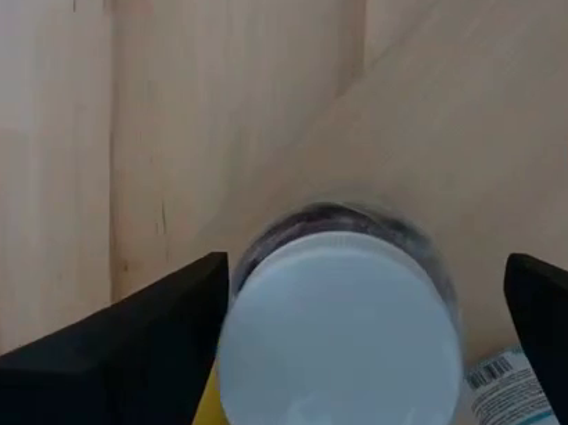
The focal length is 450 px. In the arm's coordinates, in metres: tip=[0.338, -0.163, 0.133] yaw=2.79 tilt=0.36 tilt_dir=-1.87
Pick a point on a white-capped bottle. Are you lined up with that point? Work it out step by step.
White-capped bottle: at (338, 342)
Spot straight below the gripper: (375, 278)
Gap right in the image ≈ -0.009 m
Gap up in the image ≈ -0.008 m
Image right, in the arm's axes = (cos(yaw), sin(yaw)) = (cos(2.79), sin(2.79)) = (-0.939, 0.344)
Image up, in the arm's axes = (-sin(yaw), cos(yaw)) = (-0.344, -0.939)
Move = gap right × image right + gap up × image up = -0.009 × (-0.939, 0.344) + (-0.008) × (-0.344, -0.939) = (0.011, 0.004) m
Target = tip + move = (0.338, -0.163) + (0.011, 0.004) = (0.349, -0.159) m
Distance to move = √(0.011² + 0.004²) = 0.012 m
Lined up (within 0.02 m)? 0.012 < 0.02, so yes
